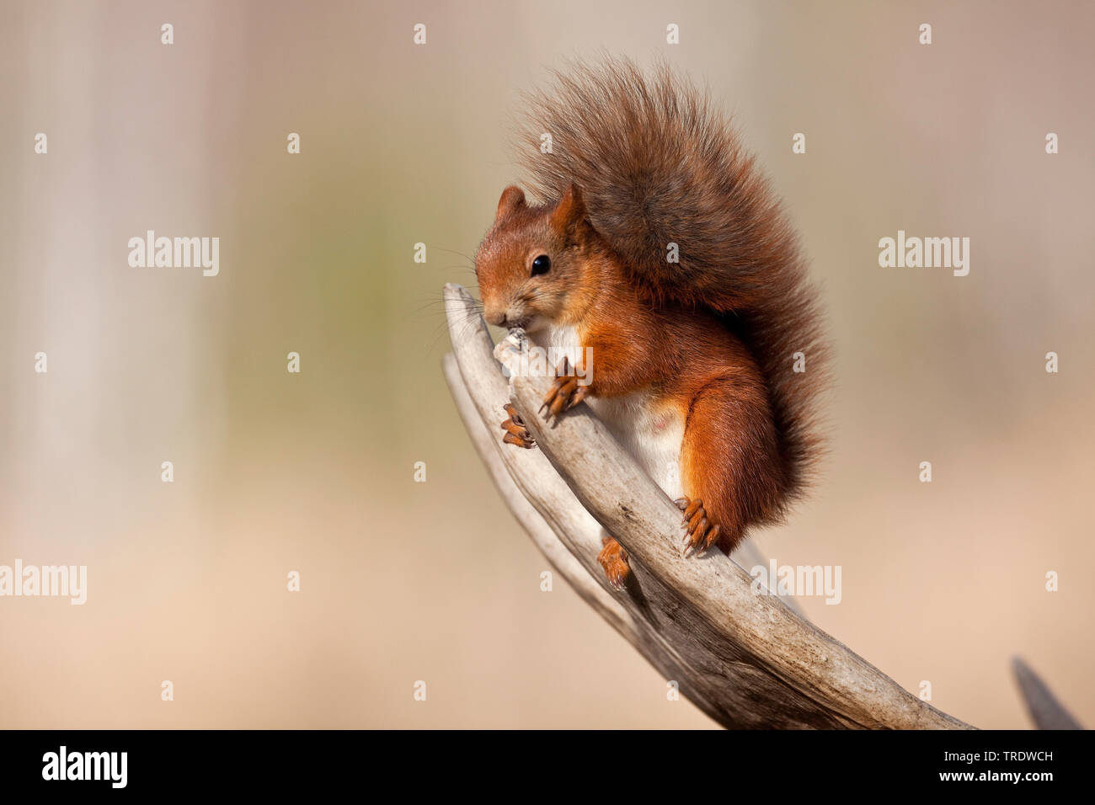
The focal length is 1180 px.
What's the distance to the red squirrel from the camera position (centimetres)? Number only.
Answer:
48.7
